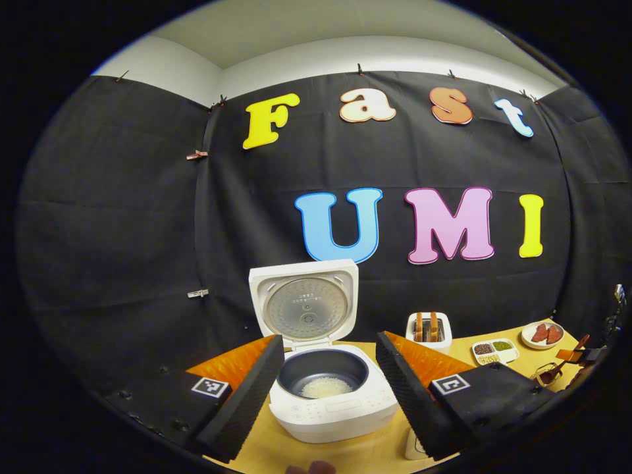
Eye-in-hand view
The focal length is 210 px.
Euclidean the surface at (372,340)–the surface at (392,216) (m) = 0.565
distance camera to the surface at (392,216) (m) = 0.724
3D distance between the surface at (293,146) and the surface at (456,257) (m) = 0.821
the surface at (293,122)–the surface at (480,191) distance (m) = 0.853
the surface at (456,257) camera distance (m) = 0.654
